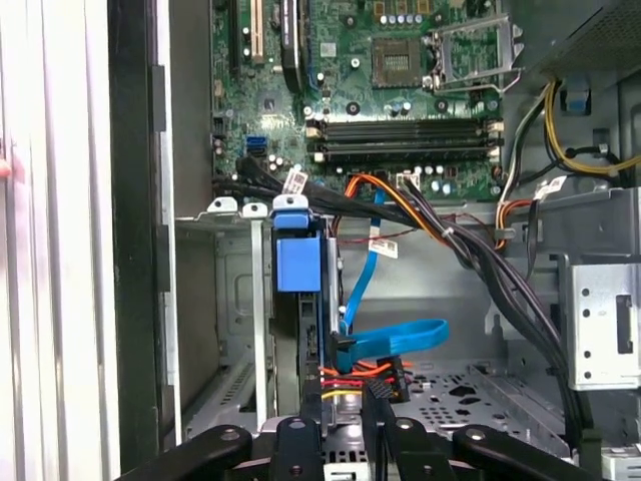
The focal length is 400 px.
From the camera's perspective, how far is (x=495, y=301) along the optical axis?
0.791ft

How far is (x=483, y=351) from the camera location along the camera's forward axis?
35.5cm

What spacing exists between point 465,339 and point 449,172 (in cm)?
14.9

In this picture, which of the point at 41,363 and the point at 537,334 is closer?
the point at 537,334

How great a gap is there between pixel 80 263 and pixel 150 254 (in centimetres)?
23.1

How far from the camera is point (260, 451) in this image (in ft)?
0.346

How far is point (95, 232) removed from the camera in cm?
36.5

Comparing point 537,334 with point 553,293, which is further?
point 553,293

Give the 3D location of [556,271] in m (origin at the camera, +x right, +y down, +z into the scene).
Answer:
(0.204, 0.021, 0.338)

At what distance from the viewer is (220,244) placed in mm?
354

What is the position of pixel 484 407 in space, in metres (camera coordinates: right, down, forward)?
(0.116, 0.112, 0.275)

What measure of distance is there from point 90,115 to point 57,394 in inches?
10.26

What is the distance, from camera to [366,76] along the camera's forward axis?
34.0 centimetres

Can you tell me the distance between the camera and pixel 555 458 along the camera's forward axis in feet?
0.318

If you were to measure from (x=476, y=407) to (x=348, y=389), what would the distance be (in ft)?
0.414

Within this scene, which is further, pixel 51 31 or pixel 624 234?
pixel 51 31

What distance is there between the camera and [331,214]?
0.285m
